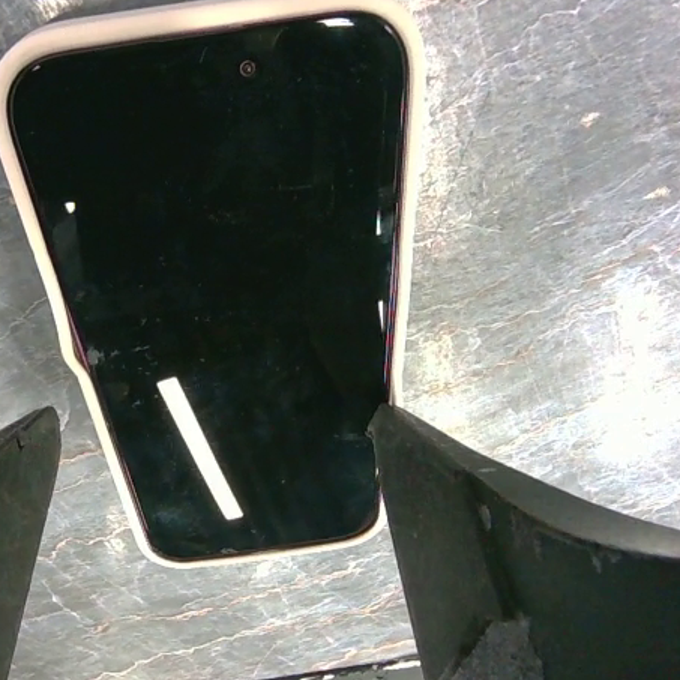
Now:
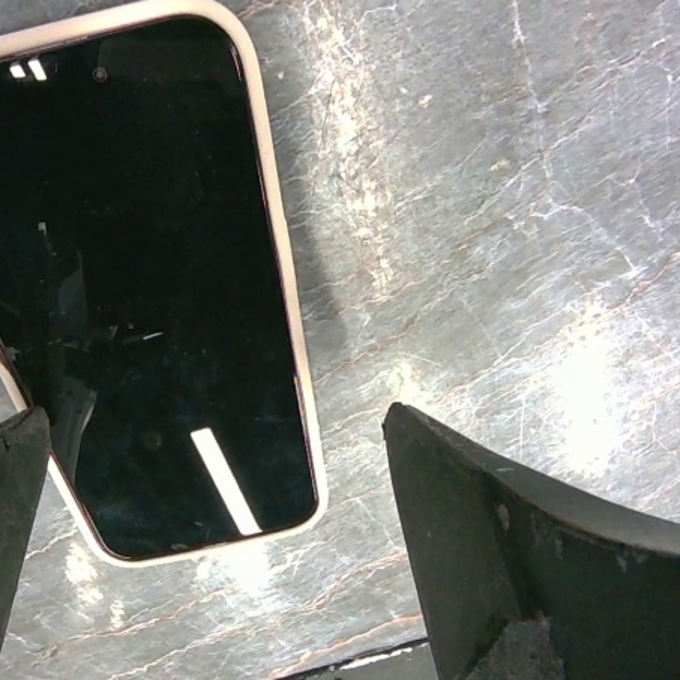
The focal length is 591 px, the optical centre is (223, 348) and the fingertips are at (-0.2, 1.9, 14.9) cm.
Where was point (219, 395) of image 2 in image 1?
[303, 411]
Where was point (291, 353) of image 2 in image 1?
[388, 373]
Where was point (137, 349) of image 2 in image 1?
[228, 360]
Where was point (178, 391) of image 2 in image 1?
[261, 405]
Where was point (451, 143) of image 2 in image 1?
[608, 166]
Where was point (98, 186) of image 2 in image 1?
[218, 191]
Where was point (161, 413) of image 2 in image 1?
[239, 425]
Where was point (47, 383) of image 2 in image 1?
[126, 387]
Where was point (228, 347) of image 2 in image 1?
[324, 366]
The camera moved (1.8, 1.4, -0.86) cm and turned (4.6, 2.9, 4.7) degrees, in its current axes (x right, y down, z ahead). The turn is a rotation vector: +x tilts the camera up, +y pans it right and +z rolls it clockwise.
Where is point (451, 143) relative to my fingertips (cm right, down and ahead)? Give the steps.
Match in image 1: (608, 166)
Lens distortion: small
With the camera's turn undone = (608, 166) rotated by (-4.6, -2.9, -4.7) degrees = (545, 193)
Parallax in x = 545 - 451 = 94 px
Pixels from centre = 545 - 223 = 322 px
Depth = (focal length * move right - pixels from centre * move ahead) / parallax = (591 * 1.8 - 322 * (-0.86)) / 94 = (1063.8 - (-276.92)) / 94 = 1340.72 / 94 = 14.3 cm
Right of the camera = (x - centre x) * depth / focal length = (451 - 223) * 14.3 / 591 = 5.5 cm
Down from the camera = (y - centre y) * depth / focal length = (143 - 348) * 14.3 / 591 = -5.0 cm
From the fingertips = (right, down, depth) - fingertips = (5.5, -5.0, 14.3) - (-0.2, 1.9, 14.9) = (5.7, -6.9, -0.6) cm
If I closed now, would that point be between the fingertips? no
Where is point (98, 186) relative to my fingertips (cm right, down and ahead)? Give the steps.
Match in image 1: (218, 191)
Lens distortion: small
With the camera's turn undone = (218, 191) rotated by (-4.6, -2.9, -4.7) degrees = (178, 243)
Parallax in x = 178 - 98 = 80 px
Pixels from centre = 178 - 223 = -45 px
Depth = (focal length * move right - pixels from centre * move ahead) / parallax = (591 * 1.8 - (-45) * (-0.86)) / 80 = (1063.8 - 38.7) / 80 = 1025.1 / 80 = 12.8 cm
Right of the camera = (x - centre x) * depth / focal length = (98 - 223) * 12.8 / 591 = -2.7 cm
Down from the camera = (y - centre y) * depth / focal length = (186 - 348) * 12.8 / 591 = -3.5 cm
From the fingertips = (right, down, depth) - fingertips = (-2.7, -3.5, 12.8) - (-0.2, 1.9, 14.9) = (-2.5, -5.4, -2.1) cm
If I closed now, would that point be between the fingertips? no
